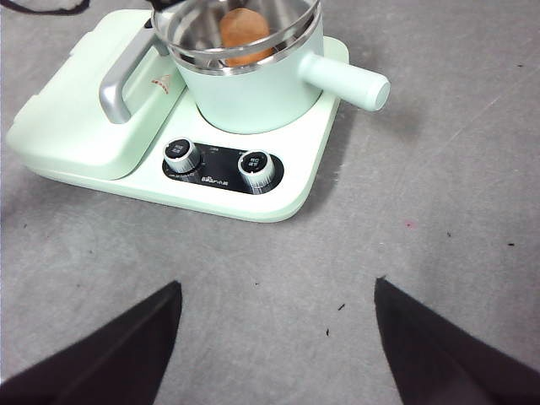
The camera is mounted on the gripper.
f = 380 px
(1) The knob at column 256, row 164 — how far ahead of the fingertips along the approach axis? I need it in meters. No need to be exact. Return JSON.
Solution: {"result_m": 0.25}
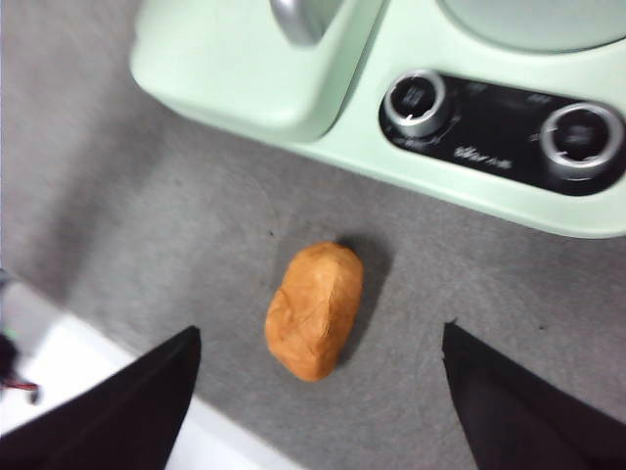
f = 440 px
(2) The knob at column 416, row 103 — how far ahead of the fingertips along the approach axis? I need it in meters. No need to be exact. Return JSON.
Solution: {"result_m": 0.15}
